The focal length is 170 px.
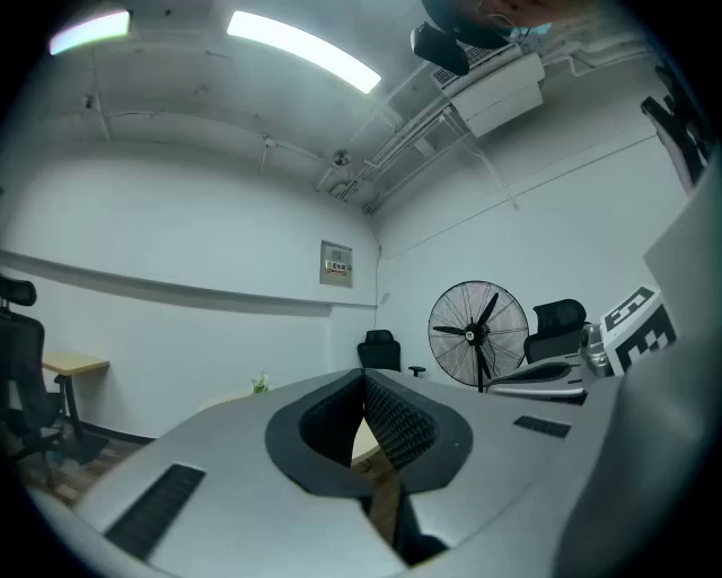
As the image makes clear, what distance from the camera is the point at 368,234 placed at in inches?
104.09

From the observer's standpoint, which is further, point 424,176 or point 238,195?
point 424,176

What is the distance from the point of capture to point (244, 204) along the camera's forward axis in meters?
1.537

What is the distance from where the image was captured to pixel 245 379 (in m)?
1.290

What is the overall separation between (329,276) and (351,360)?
1047mm

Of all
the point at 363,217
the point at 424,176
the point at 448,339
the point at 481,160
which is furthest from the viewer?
the point at 363,217

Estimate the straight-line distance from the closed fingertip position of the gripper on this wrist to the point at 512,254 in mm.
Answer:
1759

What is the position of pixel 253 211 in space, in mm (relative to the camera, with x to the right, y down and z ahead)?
(-1177, -801, 1592)

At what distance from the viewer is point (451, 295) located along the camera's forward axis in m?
1.293

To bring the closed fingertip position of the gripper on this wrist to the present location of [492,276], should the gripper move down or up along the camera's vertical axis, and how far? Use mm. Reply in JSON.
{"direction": "up", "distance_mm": 138}

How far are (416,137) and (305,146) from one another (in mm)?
1341

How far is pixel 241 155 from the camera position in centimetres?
153.8

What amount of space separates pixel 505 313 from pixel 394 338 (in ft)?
4.441

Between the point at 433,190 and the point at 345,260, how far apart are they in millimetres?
1480

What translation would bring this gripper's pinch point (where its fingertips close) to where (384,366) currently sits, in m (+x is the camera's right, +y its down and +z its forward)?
(0.256, 0.900, 1.772)

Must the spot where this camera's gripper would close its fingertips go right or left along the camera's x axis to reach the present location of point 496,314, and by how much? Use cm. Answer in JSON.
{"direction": "right", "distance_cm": 99.5}

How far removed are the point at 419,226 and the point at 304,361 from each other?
83.68 inches

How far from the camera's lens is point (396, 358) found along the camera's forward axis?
195.2 centimetres

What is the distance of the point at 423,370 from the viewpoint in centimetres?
157.6

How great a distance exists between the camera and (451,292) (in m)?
1.291

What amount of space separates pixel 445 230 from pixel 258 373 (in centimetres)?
245.4

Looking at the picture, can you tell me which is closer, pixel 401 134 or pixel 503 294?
pixel 503 294

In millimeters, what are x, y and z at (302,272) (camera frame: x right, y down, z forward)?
(-639, -137, 1801)

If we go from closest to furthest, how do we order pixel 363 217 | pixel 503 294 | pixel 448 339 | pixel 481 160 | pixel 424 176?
pixel 503 294
pixel 448 339
pixel 481 160
pixel 424 176
pixel 363 217

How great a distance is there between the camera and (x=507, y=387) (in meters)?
0.118

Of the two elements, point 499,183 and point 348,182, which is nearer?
point 499,183

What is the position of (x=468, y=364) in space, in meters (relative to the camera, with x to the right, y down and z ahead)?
(0.832, 0.614, 1.131)
